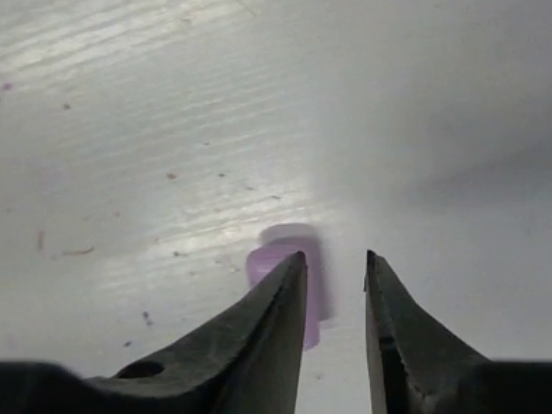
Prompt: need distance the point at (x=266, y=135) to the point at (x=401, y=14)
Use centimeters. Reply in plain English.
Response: Straight-line distance, the point at (x=266, y=135) to the point at (x=401, y=14): 6 centimetres.

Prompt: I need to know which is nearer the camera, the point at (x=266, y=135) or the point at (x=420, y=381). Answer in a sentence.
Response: Depth-wise, of the point at (x=266, y=135) and the point at (x=420, y=381), the nearer is the point at (x=420, y=381).

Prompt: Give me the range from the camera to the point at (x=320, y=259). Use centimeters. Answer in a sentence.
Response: The distance from the camera to the point at (x=320, y=259) is 22 centimetres.

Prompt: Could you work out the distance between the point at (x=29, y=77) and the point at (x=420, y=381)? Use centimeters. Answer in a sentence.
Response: The 3D distance between the point at (x=29, y=77) and the point at (x=420, y=381) comes to 19 centimetres.

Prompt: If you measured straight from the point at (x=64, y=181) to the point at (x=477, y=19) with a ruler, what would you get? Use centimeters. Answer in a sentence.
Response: Going straight from the point at (x=64, y=181) to the point at (x=477, y=19) covers 16 centimetres.

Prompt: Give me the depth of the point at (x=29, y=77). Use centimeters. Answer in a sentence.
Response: Seen from the camera, the point at (x=29, y=77) lies at a depth of 22 centimetres.

